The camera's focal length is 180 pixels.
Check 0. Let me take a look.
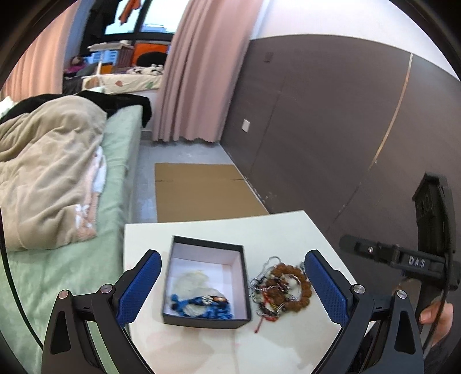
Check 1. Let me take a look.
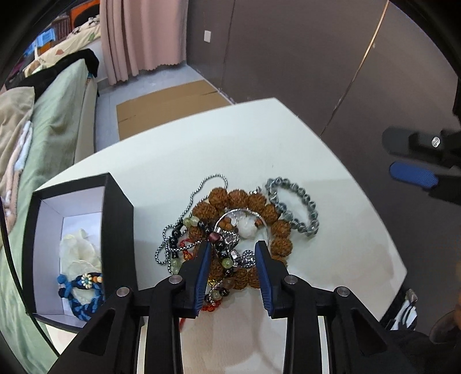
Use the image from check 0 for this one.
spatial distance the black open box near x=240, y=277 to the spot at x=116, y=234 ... 23.6 centimeters
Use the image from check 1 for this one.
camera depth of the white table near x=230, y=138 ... 21.4 centimeters
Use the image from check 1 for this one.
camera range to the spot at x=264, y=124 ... 23.3 centimeters
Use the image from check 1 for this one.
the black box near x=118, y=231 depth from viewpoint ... 11.3 centimeters
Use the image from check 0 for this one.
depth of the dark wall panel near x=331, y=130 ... 69.5 centimeters
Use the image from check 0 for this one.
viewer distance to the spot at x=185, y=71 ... 112.7 centimeters
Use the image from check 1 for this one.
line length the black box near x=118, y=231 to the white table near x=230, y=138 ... 16.5 centimeters
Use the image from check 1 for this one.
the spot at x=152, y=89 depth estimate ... 100.9 centimeters
